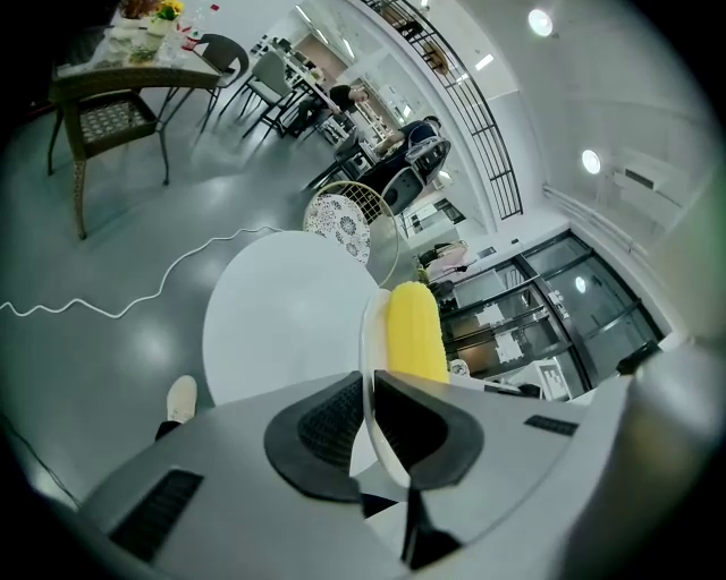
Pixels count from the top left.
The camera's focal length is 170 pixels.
Input: Tell me the distance from the camera to the point at (390, 326).
1. 0.145 m
2. 0.501 m
3. 0.270 m
4. 0.078 m
Output: 1. 0.145 m
Input: Out of the table at (284, 324) and the point at (505, 164), which one is the farther away?
1. the point at (505, 164)
2. the table at (284, 324)
Output: 1. the point at (505, 164)
Input: distance the table at (284, 324) and the corn at (414, 335)
1. 0.196 m
2. 0.060 m
3. 0.089 m
4. 0.132 m
Output: 1. 0.196 m
Input: Can you tell me which is farther away, the corn at (414, 335) or the point at (411, 262)?
1. the corn at (414, 335)
2. the point at (411, 262)
Output: 2. the point at (411, 262)
Input: How far does the point at (319, 224) lie from the point of view of this shot?
1. 2.906 m
2. 1.418 m
3. 0.691 m
Output: 3. 0.691 m
Input: How far away does the point at (436, 286) sit from the point where this was shot?
1. 1.049 m
2. 4.353 m
3. 2.137 m
4. 0.515 m
Output: 2. 4.353 m
Input: Check the photo: how much farther is the point at (322, 300) than the point at (315, 408)?
1. 0.430 m
2. 0.272 m
3. 0.171 m
4. 0.682 m
Output: 2. 0.272 m
Input: Now find how far the point at (505, 164) is from the point at (315, 408).
1. 5.815 m
2. 2.653 m
3. 1.210 m
4. 0.552 m
Output: 1. 5.815 m
